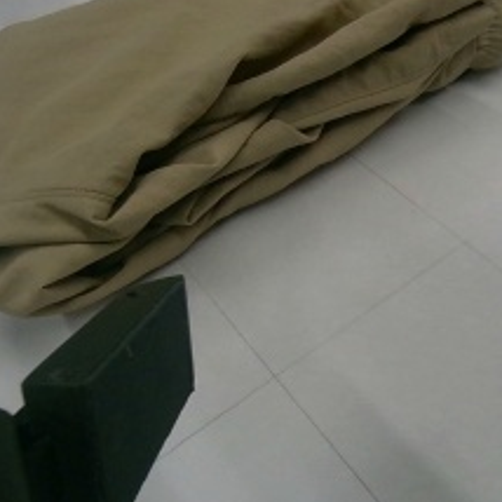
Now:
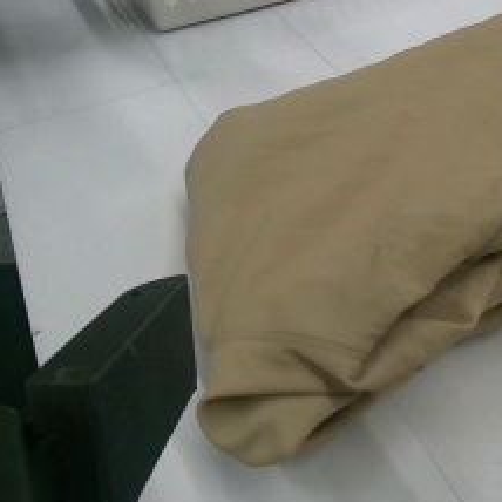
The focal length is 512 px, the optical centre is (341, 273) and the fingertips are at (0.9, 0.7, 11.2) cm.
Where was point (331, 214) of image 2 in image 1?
[95, 96]
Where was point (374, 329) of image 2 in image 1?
[115, 171]
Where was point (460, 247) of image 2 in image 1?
[193, 94]
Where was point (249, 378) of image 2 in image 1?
[1, 230]
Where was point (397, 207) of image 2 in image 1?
[152, 79]
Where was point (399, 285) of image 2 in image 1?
[138, 132]
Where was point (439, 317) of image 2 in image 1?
[185, 162]
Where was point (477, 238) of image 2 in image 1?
[208, 84]
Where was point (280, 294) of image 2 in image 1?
[37, 163]
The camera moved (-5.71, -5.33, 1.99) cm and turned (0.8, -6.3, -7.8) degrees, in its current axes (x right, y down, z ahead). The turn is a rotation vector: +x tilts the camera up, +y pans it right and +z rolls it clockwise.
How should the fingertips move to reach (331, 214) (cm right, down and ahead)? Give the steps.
In image 1: (95, 96)
Lens distortion: small
With the camera's turn undone = (95, 96) rotated by (-0.8, 6.3, 7.8) degrees = (186, 85)
Parallax in x = 186 - 331 = -145 px
Pixels from centre = 186 - 341 = -155 px
Depth = (focal length · move right - pixels from centre · move ahead) / parallax = (512 · (-5.71) - (-155) · 1.99) / (-145) = (-2923.52 - (-308.45)) / (-145) = -2615.07 / (-145) = 18.0 cm
Right of the camera = (x - centre x) · depth / focal length = (331 - 341) · 18.0 / 512 = -0.4 cm
Down from the camera = (y - centre y) · depth / focal length = (214 - 273) · 18.0 / 512 = -2.1 cm
From the fingertips = (right, down, depth) - fingertips = (-0.4, -2.1, 18.0) - (0.9, 0.7, 11.2) = (-1.3, -2.8, 6.8) cm
Between the fingers? no
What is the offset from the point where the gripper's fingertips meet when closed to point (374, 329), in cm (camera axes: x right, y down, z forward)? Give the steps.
In image 1: (115, 171)
Lens distortion: small
With the camera's turn undone = (115, 171) rotated by (-0.8, 6.3, 7.8) degrees = (194, 158)
Parallax in x = 194 - 374 = -180 px
Pixels from centre = 194 - 341 = -147 px
Depth = (focal length · move right - pixels from centre · move ahead) / parallax = (512 · (-5.71) - (-147) · 1.99) / (-180) = (-2923.52 - (-292.53)) / (-180) = -2630.99 / (-180) = 14.6 cm
Right of the camera = (x - centre x) · depth / focal length = (374 - 341) · 14.6 / 512 = 0.9 cm
Down from the camera = (y - centre y) · depth / focal length = (329 - 273) · 14.6 / 512 = 1.6 cm
From the fingertips = (right, down, depth) - fingertips = (0.9, 1.6, 14.6) - (0.9, 0.7, 11.2) = (0.0, 0.9, 3.4) cm
Between the fingers? no
